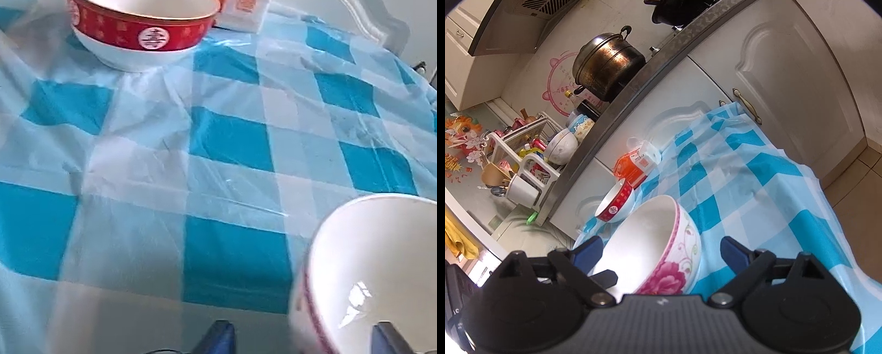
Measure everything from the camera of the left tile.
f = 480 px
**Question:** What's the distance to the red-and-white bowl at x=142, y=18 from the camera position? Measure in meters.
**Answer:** It's about 0.285 meters away.

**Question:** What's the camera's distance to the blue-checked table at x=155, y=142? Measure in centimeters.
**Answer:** The camera is 27.8 centimeters from the blue-checked table at x=155, y=142.

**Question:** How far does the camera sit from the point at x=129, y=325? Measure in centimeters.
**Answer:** Close to 18.4 centimeters.

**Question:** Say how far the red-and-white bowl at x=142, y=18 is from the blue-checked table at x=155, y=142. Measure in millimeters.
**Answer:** approx 79 millimeters

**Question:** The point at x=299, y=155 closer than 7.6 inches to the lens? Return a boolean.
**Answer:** False

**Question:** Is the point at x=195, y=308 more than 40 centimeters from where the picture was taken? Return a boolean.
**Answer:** False

